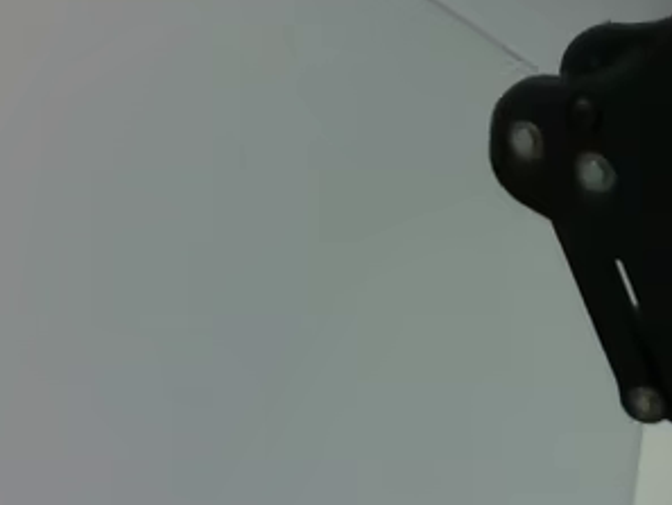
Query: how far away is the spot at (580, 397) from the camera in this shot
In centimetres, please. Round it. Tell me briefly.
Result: The estimated depth of the spot at (580, 397) from the camera is 49 cm.
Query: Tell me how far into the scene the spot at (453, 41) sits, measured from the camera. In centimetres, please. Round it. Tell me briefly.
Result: The spot at (453, 41) lies at roughly 52 cm from the camera.
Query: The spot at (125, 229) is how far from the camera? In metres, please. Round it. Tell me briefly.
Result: The depth of the spot at (125, 229) is 0.44 m.
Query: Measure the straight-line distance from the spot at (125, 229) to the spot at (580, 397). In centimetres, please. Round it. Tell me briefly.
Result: A string stretched from the spot at (125, 229) to the spot at (580, 397) would measure 17 cm.
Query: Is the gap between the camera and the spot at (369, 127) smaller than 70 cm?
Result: Yes.
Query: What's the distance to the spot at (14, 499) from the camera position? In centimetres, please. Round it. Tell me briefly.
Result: In camera coordinates, the spot at (14, 499) has a depth of 40 cm.
